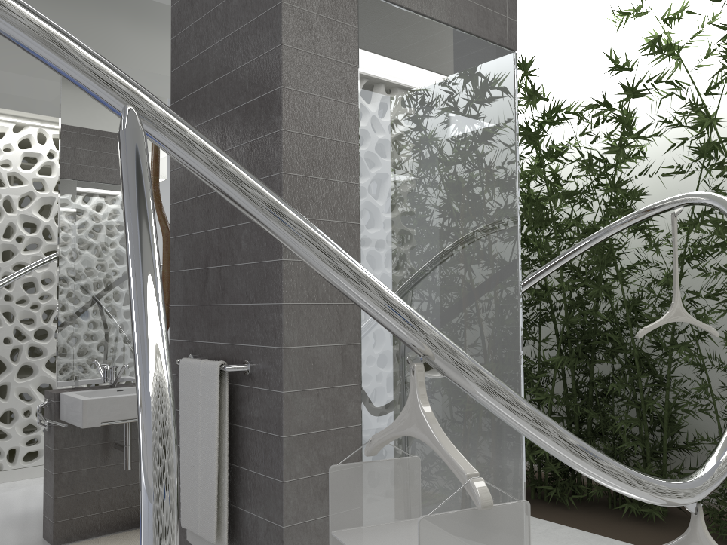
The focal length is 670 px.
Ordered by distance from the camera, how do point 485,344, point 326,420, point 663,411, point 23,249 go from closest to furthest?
point 326,420 → point 485,344 → point 663,411 → point 23,249

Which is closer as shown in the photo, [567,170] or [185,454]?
[185,454]

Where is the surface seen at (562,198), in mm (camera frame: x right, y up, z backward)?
(1395, 517, -4692)

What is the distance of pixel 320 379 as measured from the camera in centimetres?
210

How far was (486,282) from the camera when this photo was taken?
105 inches

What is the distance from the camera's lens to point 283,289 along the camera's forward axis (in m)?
2.02

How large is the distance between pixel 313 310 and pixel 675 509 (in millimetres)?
4109

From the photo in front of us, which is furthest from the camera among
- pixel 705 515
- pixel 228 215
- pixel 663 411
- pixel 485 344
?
pixel 663 411

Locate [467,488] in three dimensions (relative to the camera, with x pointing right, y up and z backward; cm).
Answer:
(16, -33, -102)

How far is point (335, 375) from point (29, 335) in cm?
467

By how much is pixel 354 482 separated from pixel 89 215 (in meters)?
3.25

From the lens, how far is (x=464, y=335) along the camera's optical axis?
2558 mm

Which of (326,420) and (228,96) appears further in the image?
(228,96)

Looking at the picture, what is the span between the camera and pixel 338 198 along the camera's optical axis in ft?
7.15

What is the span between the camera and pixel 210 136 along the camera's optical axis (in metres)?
2.41

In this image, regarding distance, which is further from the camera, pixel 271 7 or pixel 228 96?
pixel 228 96

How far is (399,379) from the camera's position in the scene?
2.32 metres

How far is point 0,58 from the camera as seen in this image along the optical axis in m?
5.43

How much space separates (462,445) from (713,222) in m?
2.83

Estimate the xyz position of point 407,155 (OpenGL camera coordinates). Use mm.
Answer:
(158, 419, -2400)

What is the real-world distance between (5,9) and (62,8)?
564 centimetres

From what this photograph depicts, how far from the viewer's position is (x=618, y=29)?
5.14 metres

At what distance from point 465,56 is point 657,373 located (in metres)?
3.23
